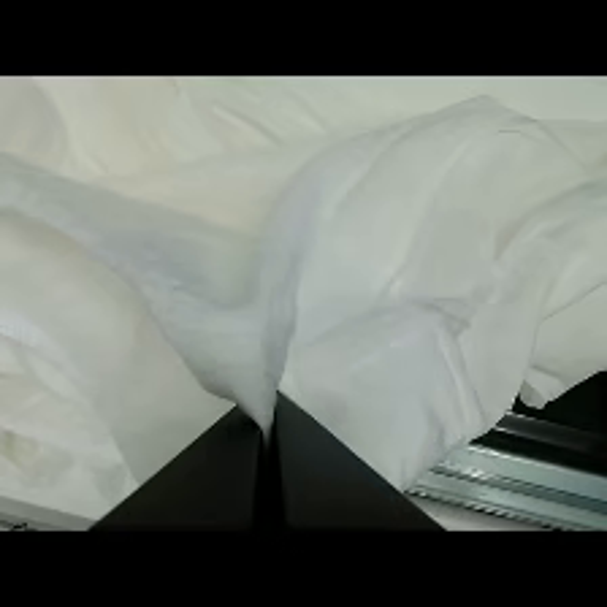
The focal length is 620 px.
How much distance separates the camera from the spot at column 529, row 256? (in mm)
About 272 millimetres.
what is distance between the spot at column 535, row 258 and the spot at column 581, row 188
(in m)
Roughly 0.038 metres.
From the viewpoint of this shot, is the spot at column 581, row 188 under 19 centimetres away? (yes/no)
no
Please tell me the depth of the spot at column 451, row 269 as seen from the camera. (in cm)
The depth is 27.8 centimetres.
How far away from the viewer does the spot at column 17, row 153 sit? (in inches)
13.5 inches from the camera.
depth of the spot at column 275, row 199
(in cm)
About 29.9 centimetres from the camera.
